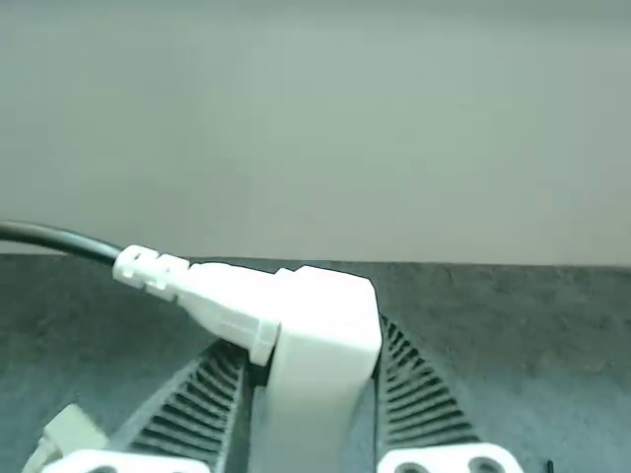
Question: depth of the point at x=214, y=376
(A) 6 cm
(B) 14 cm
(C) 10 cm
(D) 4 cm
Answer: C

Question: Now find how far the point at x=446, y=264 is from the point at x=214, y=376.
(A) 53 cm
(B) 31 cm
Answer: B

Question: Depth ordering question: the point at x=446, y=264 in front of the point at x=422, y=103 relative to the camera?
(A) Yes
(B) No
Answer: B

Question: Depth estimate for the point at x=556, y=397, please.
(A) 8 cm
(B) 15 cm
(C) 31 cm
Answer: C

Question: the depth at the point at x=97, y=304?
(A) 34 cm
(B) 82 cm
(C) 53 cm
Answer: A

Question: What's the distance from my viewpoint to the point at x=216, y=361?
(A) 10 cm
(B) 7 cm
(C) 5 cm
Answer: A

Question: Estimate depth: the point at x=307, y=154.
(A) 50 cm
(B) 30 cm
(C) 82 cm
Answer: B

